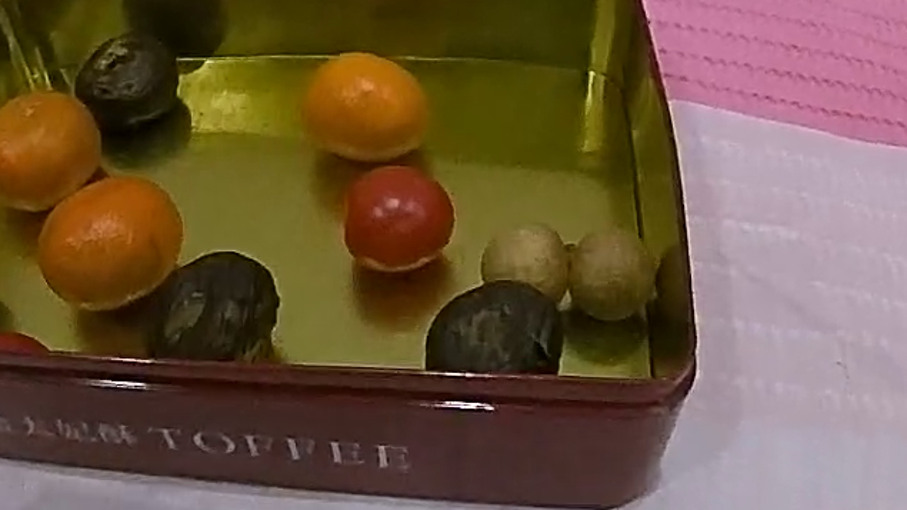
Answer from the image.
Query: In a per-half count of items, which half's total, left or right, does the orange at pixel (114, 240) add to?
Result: left
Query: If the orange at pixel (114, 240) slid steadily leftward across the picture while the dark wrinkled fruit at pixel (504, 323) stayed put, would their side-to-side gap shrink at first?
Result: no
